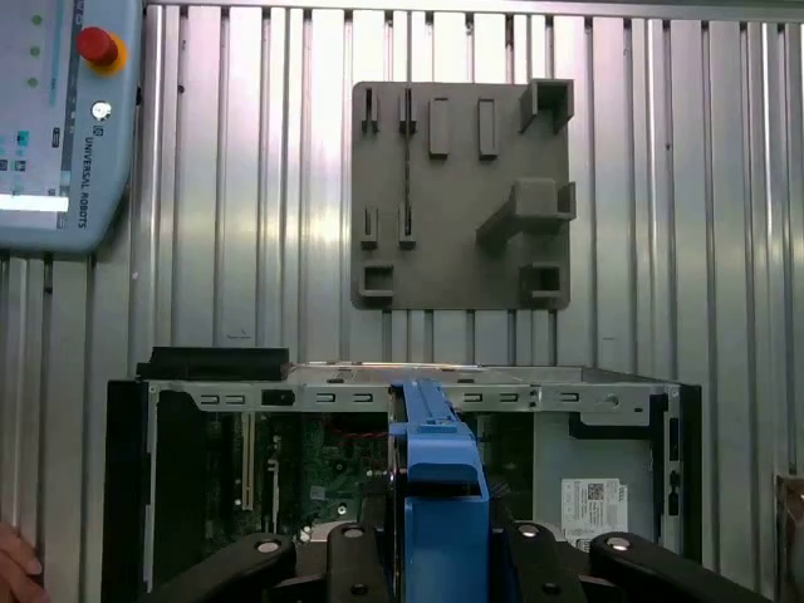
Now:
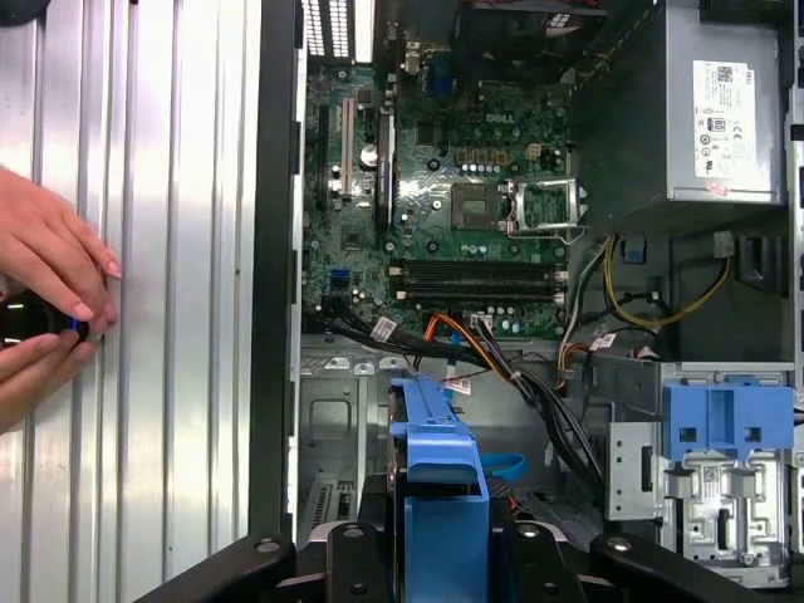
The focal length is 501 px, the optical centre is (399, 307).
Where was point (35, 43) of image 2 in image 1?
out of view
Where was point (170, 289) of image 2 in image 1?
[82, 585]
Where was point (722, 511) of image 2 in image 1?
out of view
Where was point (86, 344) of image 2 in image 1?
out of view
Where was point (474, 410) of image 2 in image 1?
out of view
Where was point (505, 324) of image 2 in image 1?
out of view
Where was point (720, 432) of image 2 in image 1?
out of view
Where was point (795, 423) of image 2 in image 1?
out of view
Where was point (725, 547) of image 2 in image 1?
out of view
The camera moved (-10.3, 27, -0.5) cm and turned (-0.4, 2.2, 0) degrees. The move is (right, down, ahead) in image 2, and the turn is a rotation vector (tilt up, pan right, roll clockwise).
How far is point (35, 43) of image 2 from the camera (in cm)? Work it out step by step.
In image 1: out of view, so can't triangulate
Estimated depth ~ 44.8 cm
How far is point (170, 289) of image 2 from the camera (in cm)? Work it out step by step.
In image 1: (82, 585)
Lens distortion: small
Without the rotation = (82, 585) rotated by (0.4, -2.2, 0) degrees = (56, 587)
Shift in y = 587 - 289 = 298 px
Pixels from centre = 587 - 307 = 280 px
Depth = (focal length * move down - pixels from centre * move ahead) / shift = (501 * 27 - 280 * (-0.5)) / 298 = (13527 - (-140)) / 298 = 13667 / 298 = 45.9 cm
